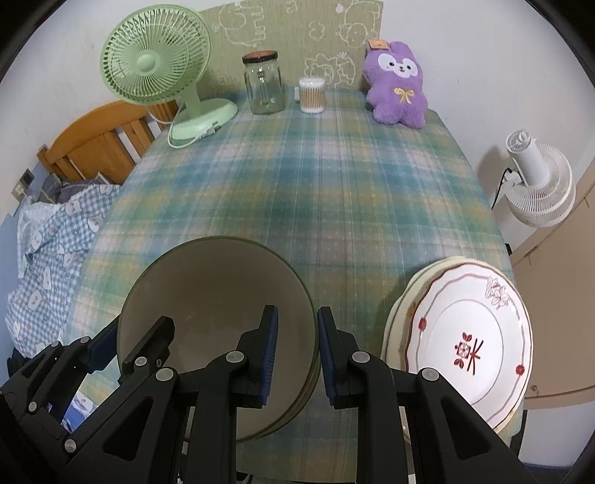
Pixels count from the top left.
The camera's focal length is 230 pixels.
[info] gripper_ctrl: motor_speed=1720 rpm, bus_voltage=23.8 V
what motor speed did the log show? 1720 rpm
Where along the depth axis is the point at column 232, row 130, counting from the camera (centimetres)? 41.0 cm
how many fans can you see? there are two fans.
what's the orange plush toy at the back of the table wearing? it's purple, with a yellow bow
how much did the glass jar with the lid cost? can't tell from the photo
